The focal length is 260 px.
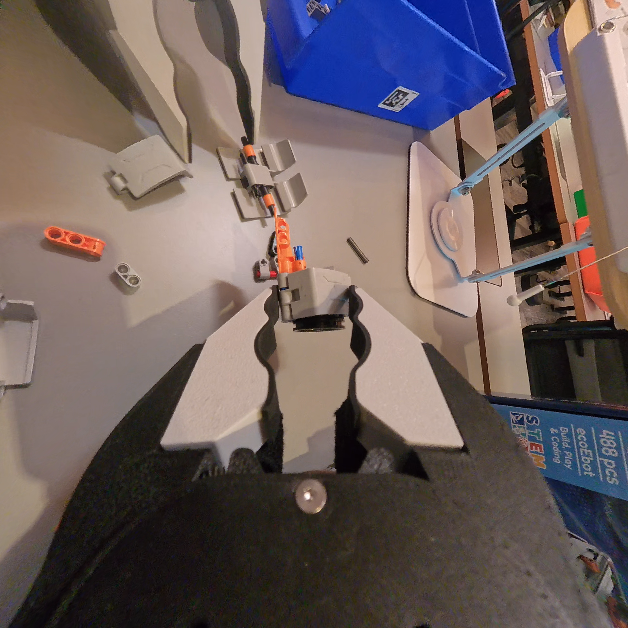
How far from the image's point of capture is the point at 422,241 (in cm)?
33.7

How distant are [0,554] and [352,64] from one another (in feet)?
1.244

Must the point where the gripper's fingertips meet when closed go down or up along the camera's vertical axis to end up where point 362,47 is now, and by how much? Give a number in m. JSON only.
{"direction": "up", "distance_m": 0.200}

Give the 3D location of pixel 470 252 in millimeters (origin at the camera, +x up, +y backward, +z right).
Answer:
(95, -407, 242)

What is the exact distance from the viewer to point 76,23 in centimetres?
15.8

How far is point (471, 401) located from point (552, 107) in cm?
36.2

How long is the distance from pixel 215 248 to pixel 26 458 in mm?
146

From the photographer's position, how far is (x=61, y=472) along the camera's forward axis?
0.421 feet

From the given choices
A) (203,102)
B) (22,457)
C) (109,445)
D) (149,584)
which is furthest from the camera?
(203,102)

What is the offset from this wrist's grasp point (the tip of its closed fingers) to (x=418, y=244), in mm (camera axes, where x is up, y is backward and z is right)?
(72, -177, 130)

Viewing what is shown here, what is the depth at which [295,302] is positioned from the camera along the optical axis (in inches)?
5.31

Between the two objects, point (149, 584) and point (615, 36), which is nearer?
point (149, 584)

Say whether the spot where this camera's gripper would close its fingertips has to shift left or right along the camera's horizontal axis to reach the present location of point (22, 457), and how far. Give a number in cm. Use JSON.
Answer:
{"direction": "left", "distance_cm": 13.5}

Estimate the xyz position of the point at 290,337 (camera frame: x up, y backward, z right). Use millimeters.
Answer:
(-19, -212, -19)

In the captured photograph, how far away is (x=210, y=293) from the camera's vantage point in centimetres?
18.1

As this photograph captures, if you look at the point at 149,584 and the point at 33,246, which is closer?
the point at 149,584

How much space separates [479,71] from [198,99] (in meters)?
0.296

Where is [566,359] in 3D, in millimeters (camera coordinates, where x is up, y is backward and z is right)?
(-193, -1107, 1062)

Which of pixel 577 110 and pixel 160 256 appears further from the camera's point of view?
pixel 577 110

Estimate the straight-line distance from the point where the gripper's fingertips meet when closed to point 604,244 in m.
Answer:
0.248

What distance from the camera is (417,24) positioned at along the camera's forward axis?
0.202m

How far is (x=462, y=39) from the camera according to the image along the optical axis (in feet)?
1.125

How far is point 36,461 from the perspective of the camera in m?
0.124

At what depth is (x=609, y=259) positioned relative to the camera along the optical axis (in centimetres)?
21.2

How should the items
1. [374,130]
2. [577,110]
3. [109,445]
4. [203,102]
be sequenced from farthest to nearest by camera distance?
[374,130] → [577,110] → [203,102] → [109,445]

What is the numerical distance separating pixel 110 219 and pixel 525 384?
616 mm

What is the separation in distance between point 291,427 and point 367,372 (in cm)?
14.3
